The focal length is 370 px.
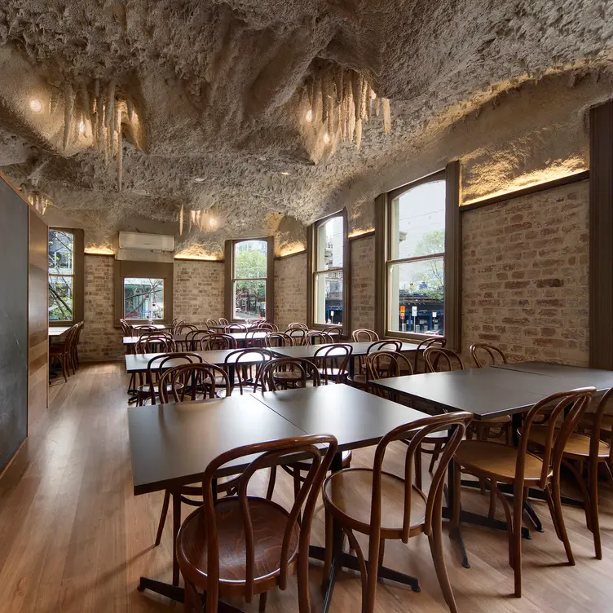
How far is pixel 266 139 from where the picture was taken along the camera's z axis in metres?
4.33

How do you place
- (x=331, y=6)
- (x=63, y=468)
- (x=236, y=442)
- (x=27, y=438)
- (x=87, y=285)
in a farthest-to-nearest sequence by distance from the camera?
1. (x=87, y=285)
2. (x=27, y=438)
3. (x=63, y=468)
4. (x=331, y=6)
5. (x=236, y=442)

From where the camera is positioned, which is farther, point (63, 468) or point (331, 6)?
point (63, 468)

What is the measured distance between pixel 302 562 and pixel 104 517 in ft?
5.36

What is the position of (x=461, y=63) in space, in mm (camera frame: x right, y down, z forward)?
(1346, -2102, 3172)

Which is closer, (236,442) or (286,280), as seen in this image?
(236,442)

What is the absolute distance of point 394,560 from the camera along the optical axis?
1875 mm

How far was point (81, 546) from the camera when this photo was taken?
6.39 ft

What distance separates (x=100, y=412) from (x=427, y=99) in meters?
5.09

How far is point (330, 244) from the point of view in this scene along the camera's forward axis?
23.9 ft

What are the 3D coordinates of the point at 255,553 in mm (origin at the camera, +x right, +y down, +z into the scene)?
(-173, 836, 1241)

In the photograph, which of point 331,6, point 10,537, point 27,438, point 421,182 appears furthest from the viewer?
point 421,182

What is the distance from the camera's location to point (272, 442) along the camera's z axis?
1.08m

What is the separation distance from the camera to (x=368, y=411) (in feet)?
6.15

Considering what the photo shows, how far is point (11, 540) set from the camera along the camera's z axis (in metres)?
1.99

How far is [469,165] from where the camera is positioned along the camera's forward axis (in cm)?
439

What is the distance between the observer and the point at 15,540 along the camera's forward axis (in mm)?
1986

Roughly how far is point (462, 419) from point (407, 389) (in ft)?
3.36

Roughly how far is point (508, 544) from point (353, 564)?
92 centimetres

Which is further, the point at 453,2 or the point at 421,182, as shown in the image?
the point at 421,182

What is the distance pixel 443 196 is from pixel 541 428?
3.33 metres

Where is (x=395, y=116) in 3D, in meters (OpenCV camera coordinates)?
(1.03, -2.19, 4.20)

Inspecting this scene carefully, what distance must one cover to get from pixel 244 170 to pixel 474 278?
3.72 metres
